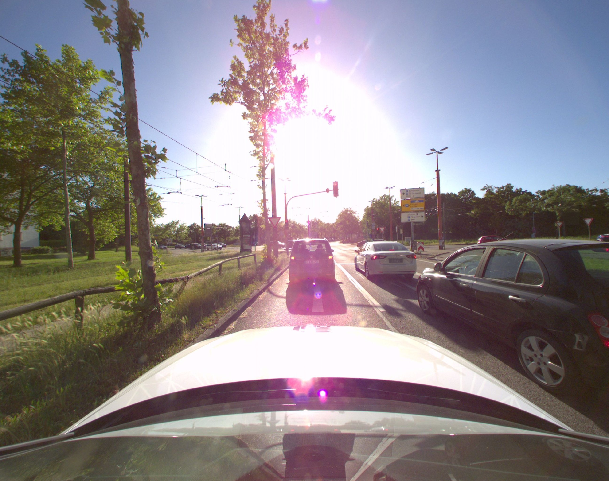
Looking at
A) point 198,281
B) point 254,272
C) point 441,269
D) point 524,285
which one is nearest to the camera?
point 524,285

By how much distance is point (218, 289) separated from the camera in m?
6.18

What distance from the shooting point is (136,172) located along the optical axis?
3.62 m

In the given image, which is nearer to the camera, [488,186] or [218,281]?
[218,281]

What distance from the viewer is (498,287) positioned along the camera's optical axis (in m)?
2.94

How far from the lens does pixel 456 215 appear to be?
5887 cm

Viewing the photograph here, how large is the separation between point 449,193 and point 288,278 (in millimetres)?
68453

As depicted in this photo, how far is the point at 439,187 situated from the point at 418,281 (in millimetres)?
28954

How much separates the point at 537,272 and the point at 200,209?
5606 cm

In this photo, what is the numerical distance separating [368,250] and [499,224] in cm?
6945

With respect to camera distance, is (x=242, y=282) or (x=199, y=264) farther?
(x=199, y=264)

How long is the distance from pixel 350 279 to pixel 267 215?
6.22 metres

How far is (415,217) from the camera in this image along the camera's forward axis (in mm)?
22066

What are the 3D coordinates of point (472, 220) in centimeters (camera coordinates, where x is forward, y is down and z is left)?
(5903, -475, -4245)

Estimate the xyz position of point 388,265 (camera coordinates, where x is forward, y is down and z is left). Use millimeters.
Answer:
(8125, 928, -2848)

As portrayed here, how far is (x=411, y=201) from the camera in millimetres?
22092

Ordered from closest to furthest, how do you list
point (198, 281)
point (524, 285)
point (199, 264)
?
1. point (524, 285)
2. point (198, 281)
3. point (199, 264)

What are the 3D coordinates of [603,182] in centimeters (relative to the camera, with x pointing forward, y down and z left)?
(3116, -769, -4028)

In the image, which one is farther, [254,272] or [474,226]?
[474,226]

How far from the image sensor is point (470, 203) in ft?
198

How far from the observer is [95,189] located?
23.6m

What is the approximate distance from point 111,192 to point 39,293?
21764 millimetres

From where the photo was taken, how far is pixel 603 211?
51.0m
